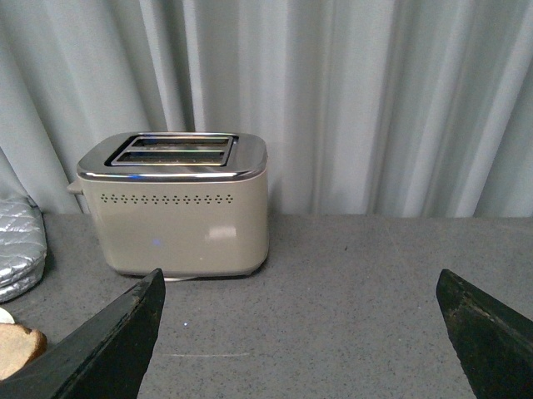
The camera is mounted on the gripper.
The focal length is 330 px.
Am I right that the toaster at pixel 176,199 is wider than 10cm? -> yes
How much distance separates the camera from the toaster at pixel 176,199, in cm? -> About 41.8cm.
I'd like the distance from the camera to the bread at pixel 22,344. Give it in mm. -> It's about 376mm away.
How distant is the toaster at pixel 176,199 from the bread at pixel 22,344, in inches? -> Approximately 9.4in.
